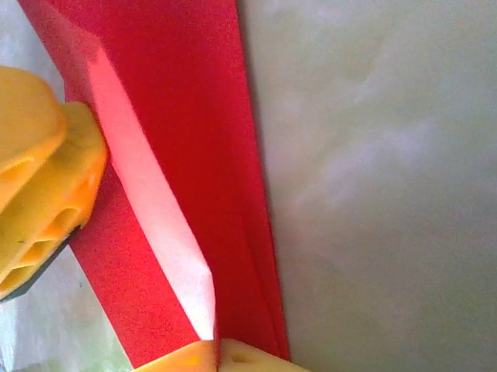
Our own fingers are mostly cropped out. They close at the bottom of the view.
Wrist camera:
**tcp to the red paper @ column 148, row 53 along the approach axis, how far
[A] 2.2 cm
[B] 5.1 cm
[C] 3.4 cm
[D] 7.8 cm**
[C] 3.4 cm

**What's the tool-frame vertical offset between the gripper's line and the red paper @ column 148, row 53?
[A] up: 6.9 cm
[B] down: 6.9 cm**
[A] up: 6.9 cm

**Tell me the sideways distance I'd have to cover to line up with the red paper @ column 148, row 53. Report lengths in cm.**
left: 1.7 cm

